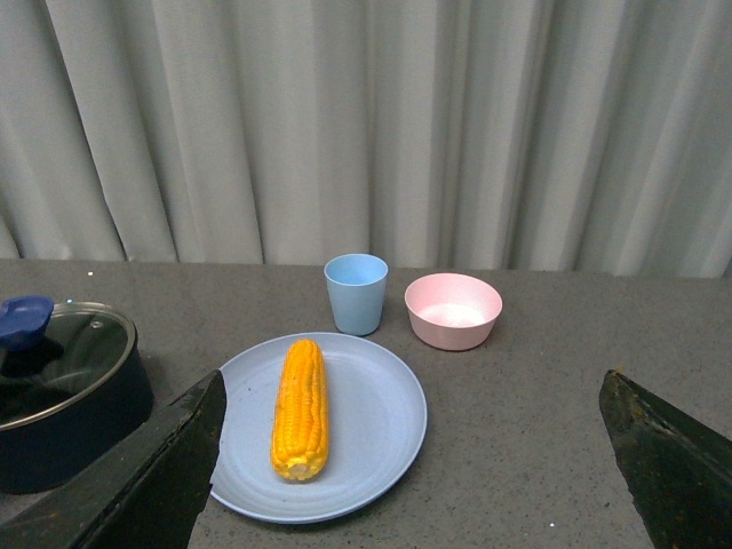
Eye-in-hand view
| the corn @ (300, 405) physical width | 1.9 inches |
